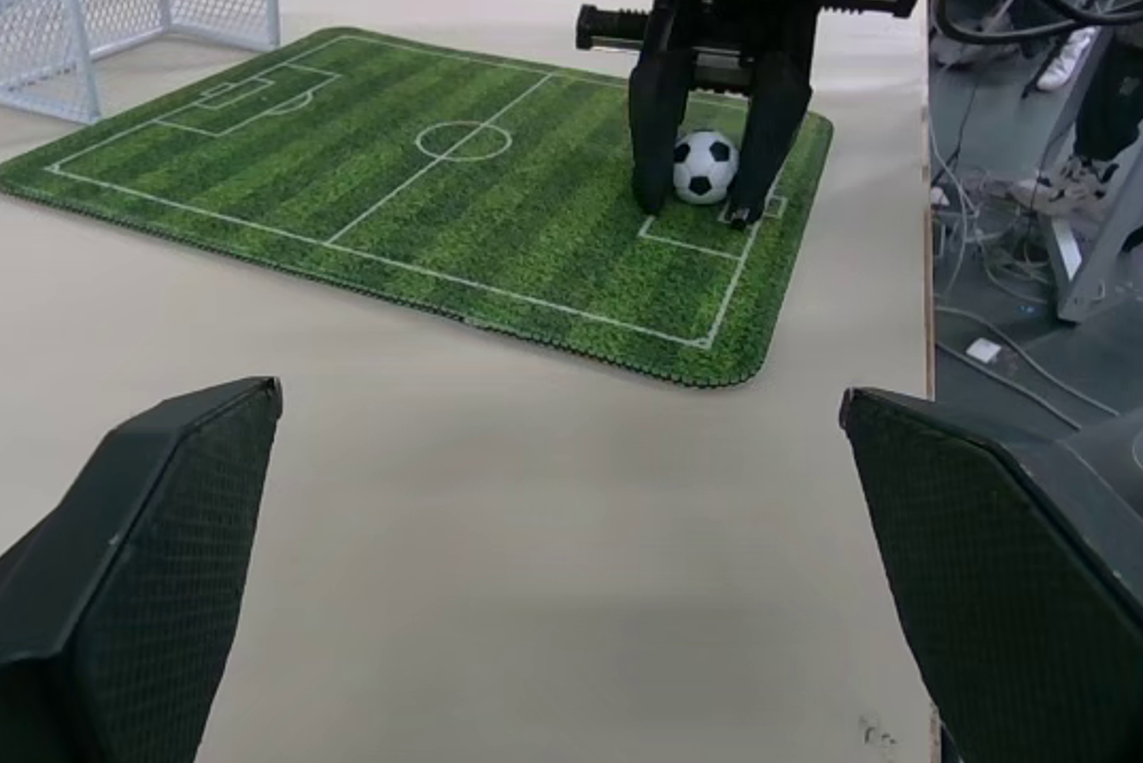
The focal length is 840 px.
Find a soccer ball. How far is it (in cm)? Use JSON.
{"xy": [704, 156], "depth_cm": 24.6}
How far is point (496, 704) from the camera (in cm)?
12.0
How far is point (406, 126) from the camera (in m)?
0.299
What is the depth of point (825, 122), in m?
0.318
